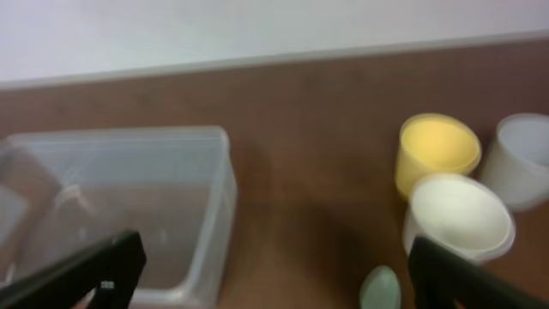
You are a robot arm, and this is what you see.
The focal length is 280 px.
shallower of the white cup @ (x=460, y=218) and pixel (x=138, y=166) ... The white cup @ (x=460, y=218).
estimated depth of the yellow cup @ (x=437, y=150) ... 31.2 cm.
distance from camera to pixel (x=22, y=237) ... 38.0 cm.
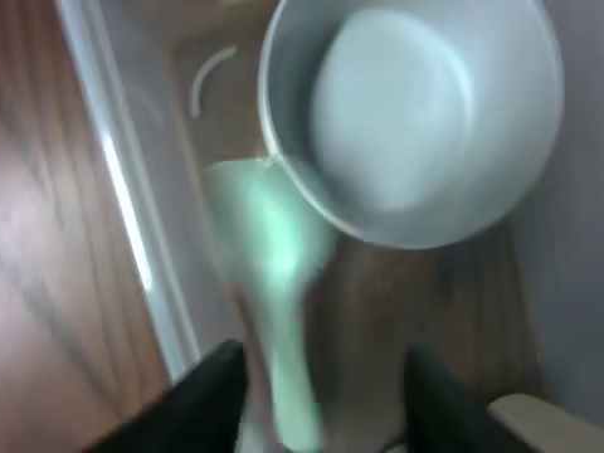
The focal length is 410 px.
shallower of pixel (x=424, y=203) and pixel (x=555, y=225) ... Pixel (x=424, y=203).
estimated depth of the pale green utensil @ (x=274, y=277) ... 21.4 cm.
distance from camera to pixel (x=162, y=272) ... 20.7 cm.
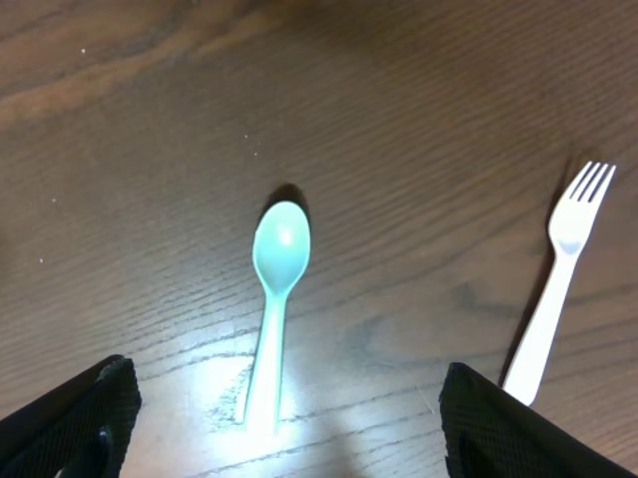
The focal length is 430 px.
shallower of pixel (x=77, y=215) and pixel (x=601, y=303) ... Pixel (x=77, y=215).
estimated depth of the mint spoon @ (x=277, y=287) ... 25.0 cm.
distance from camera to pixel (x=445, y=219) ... 26.3 cm.
